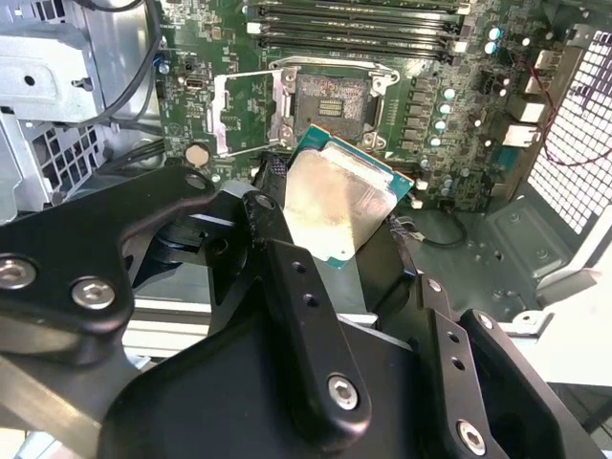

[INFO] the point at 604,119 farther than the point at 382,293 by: 102 mm
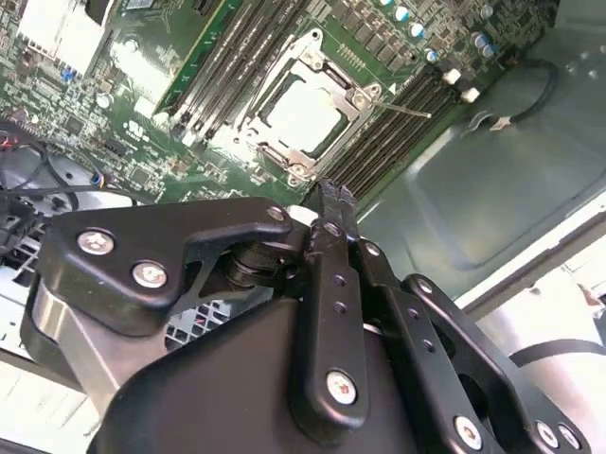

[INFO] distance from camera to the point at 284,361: 71 mm
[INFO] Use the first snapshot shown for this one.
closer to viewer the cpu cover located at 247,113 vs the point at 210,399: the point at 210,399
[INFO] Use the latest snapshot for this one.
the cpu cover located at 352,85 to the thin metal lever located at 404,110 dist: 43 mm
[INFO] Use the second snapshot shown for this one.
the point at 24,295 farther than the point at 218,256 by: 170 mm
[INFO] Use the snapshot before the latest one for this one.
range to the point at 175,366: 61 mm
